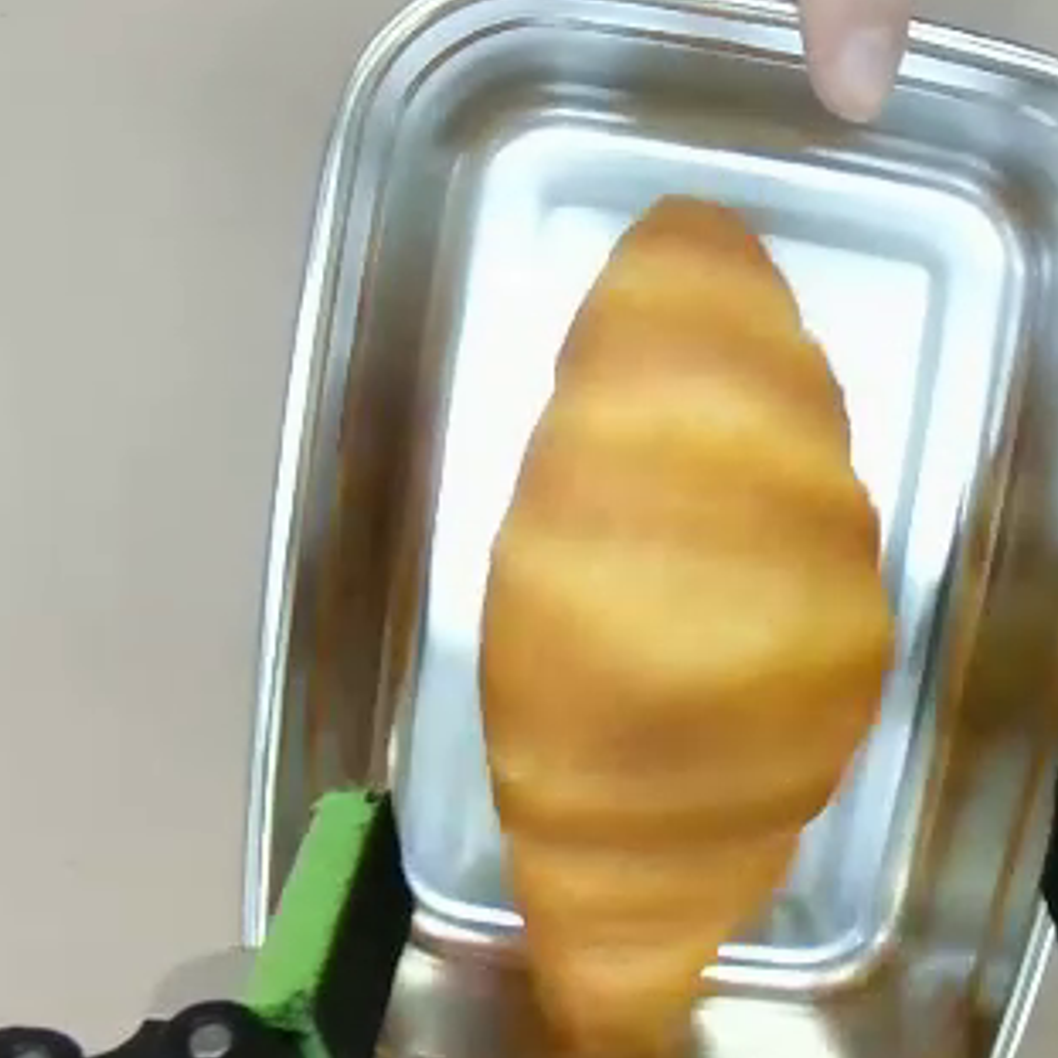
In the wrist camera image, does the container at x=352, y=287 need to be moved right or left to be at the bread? Right.
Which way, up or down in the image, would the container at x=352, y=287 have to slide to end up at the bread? Down.
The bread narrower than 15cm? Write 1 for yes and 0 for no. 1
